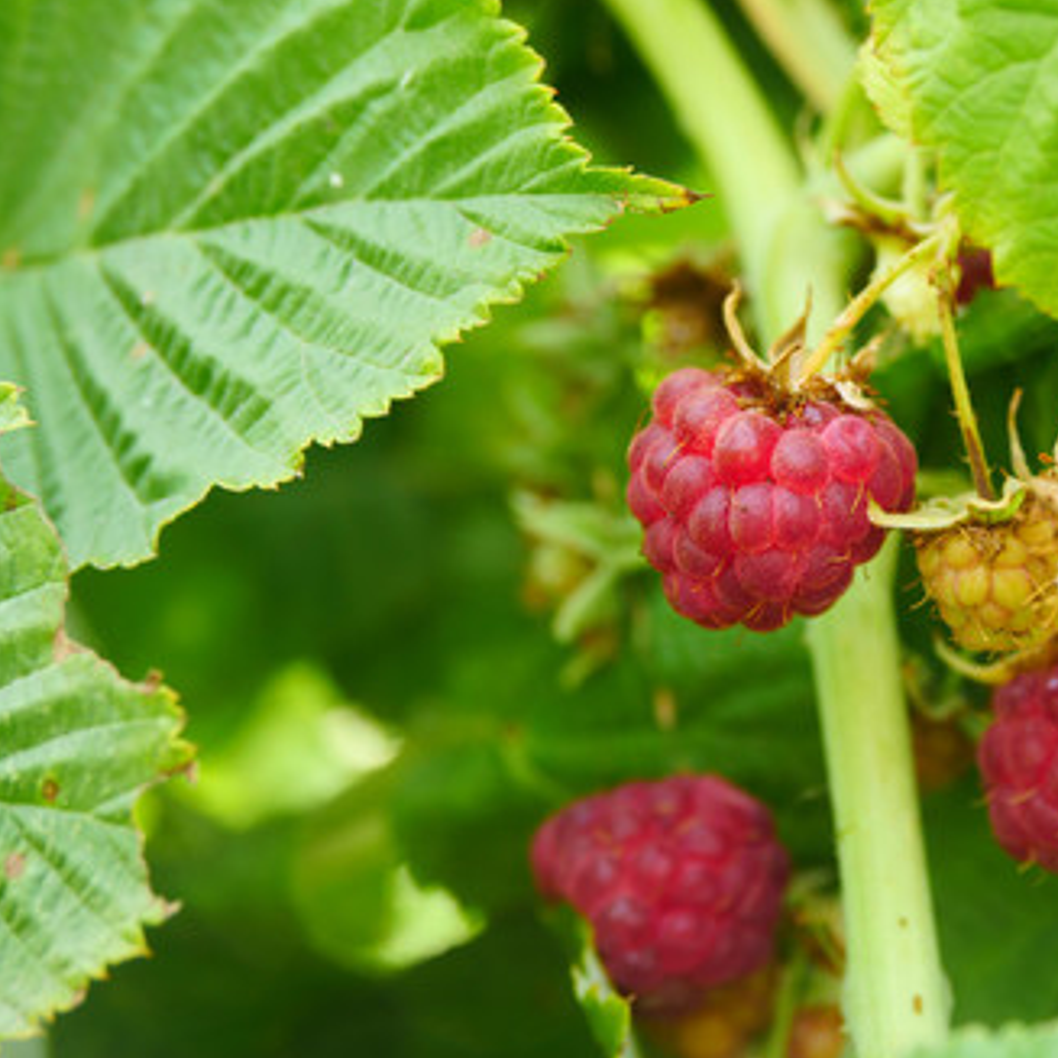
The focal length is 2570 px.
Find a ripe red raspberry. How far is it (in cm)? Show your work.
Location: (761, 496)
Edge pixels: (629, 499), (910, 493)
Apparent span = √((910 - 629)² + (499 - 493)²) = 281 px
Actual span ≈ 1.9 cm
Depth = focal length · actual span / apparent span = 2570 · 1.9 / 281 = 17.4 cm
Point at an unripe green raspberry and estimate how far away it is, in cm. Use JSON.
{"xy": [998, 577], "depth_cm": 17.6}
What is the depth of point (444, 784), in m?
0.246
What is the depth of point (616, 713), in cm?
23.3
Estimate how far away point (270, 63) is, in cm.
20.1
